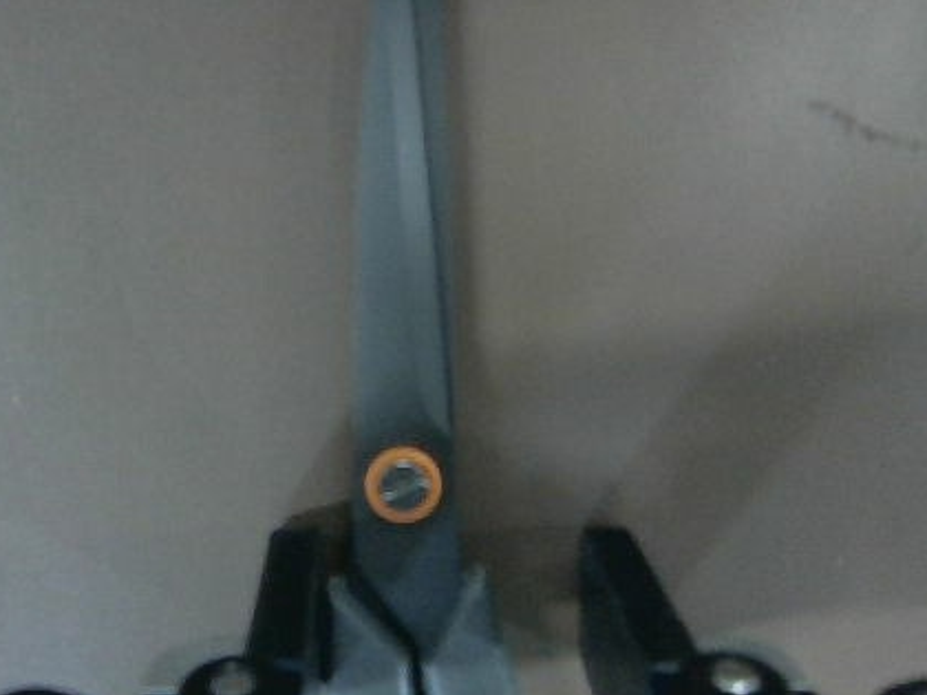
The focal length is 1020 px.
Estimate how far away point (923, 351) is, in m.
0.147
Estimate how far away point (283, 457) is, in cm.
15.2
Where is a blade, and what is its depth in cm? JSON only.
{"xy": [409, 563], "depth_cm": 14.4}
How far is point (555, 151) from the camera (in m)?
0.145
